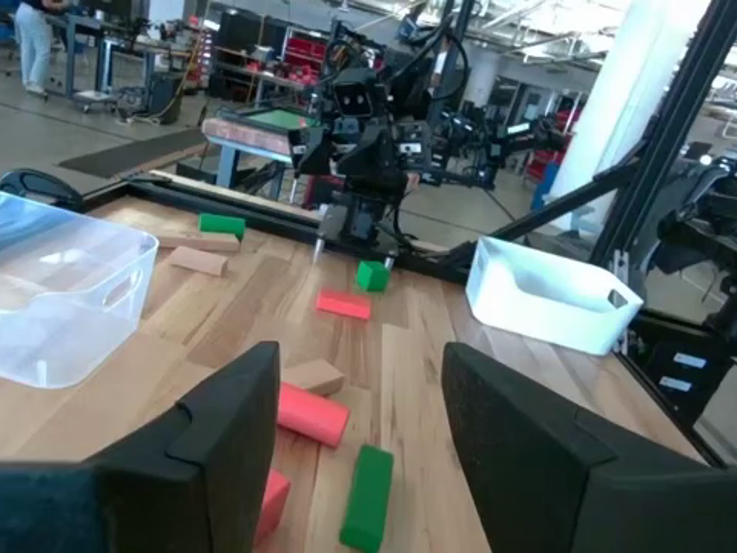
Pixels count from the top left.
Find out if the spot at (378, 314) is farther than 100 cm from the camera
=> Nope.
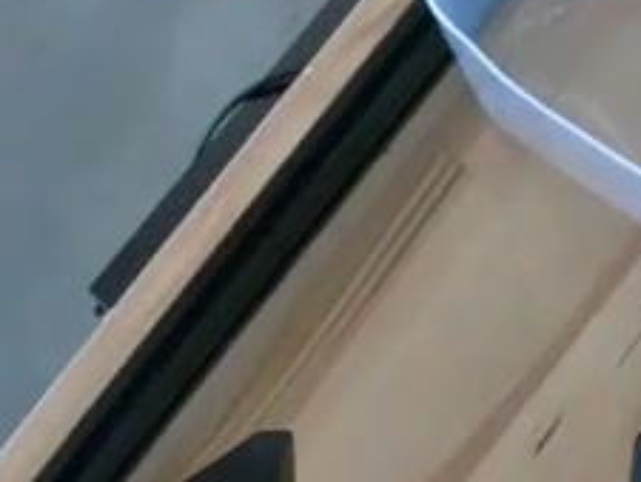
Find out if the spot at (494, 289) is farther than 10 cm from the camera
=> Yep.
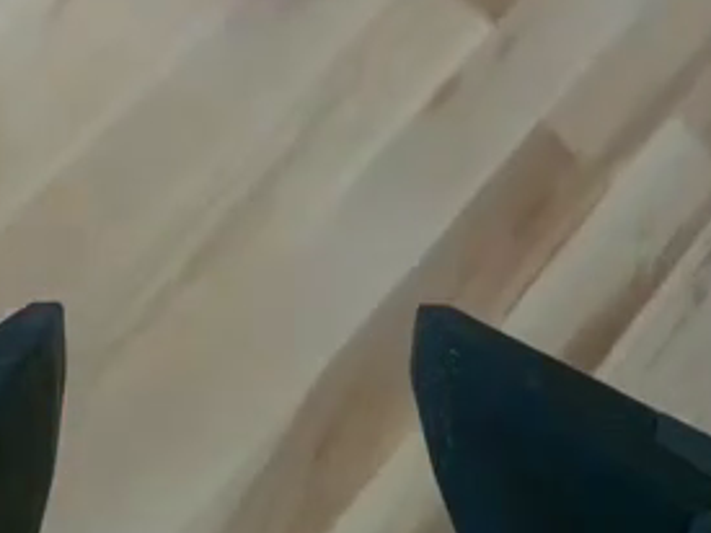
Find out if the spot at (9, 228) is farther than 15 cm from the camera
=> Yep.
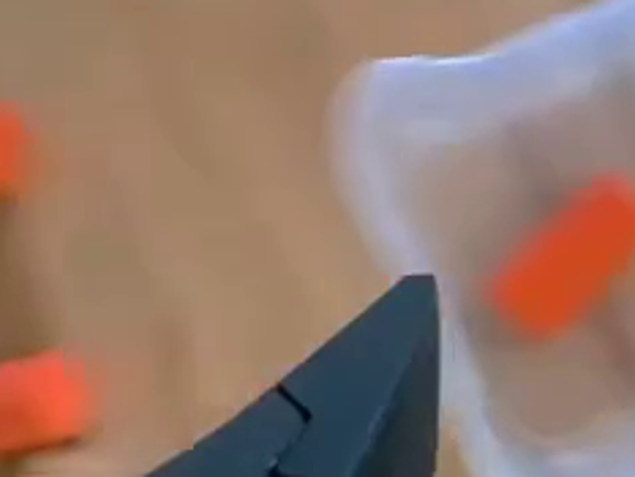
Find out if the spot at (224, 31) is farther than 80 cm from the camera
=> Nope.
